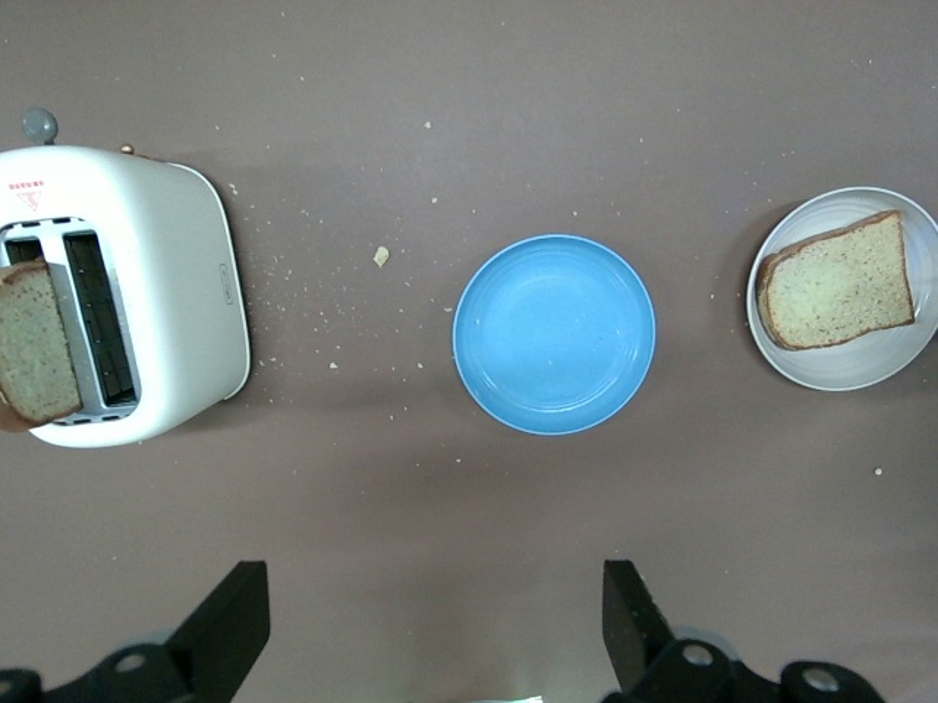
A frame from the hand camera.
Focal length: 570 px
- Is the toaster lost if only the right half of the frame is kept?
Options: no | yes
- yes
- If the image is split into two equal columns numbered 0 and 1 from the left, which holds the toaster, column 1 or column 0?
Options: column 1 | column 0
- column 0
